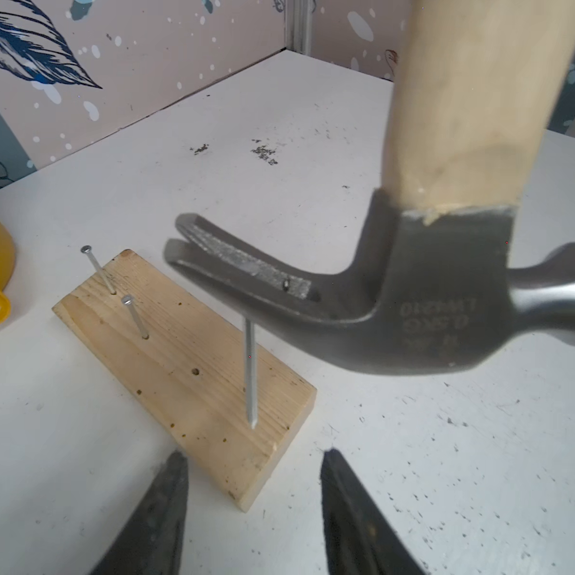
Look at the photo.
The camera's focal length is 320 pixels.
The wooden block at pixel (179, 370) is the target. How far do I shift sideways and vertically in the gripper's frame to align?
Left: 5.0 centimeters, down: 6.3 centimeters
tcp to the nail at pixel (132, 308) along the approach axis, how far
13.9 centimeters
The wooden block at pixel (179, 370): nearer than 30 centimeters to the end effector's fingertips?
Yep
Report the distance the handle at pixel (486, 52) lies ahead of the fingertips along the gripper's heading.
0.7 centimeters
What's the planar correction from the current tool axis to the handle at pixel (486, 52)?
Right: 4.2 centimeters, up: 9.6 centimeters
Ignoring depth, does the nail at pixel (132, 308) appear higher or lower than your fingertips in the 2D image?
Higher
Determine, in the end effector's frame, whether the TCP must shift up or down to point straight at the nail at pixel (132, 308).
Down
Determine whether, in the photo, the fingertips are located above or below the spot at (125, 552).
Above
